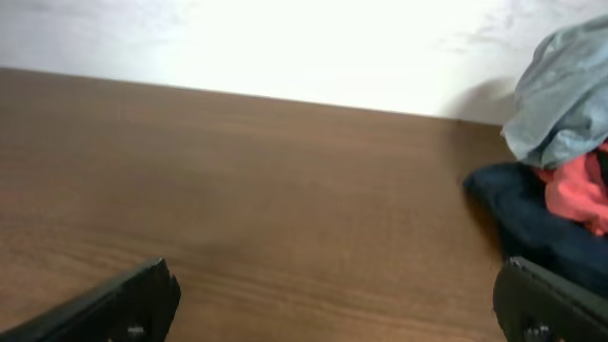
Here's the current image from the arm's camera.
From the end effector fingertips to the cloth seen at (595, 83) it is 0.33 meters.
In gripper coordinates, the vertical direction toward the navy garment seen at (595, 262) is down.
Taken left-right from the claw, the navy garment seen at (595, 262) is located 0.20 meters right.
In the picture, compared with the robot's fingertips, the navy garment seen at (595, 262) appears higher.
